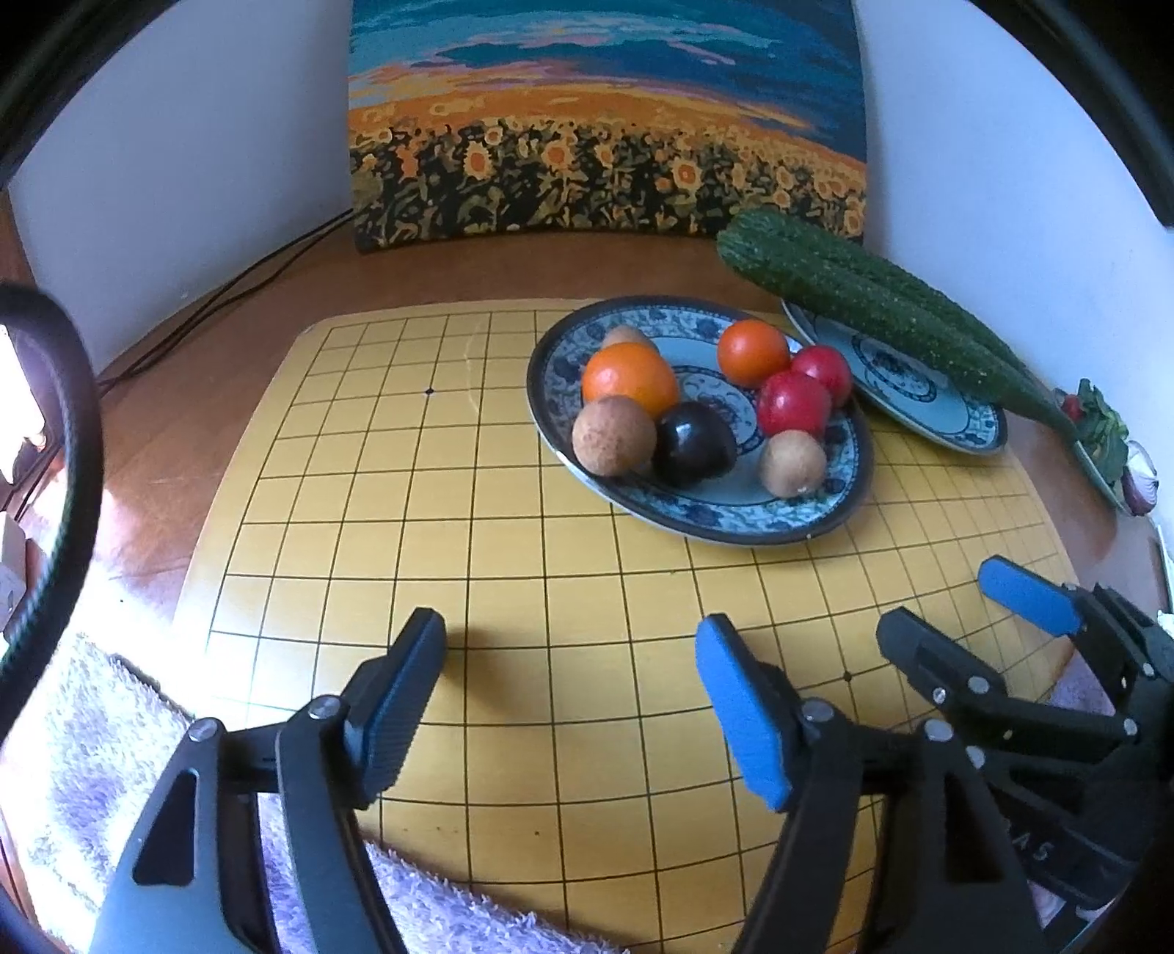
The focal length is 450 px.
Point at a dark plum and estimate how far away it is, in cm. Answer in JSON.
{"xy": [694, 442], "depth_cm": 13.4}
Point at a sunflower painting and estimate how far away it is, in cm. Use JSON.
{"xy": [608, 147], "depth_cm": 27.8}
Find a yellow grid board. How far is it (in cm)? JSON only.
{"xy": [439, 514], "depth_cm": 14.9}
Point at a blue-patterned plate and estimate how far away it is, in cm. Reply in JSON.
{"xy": [843, 505], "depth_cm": 14.1}
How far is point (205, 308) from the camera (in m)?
0.261
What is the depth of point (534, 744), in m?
0.107
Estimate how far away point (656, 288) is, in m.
0.261
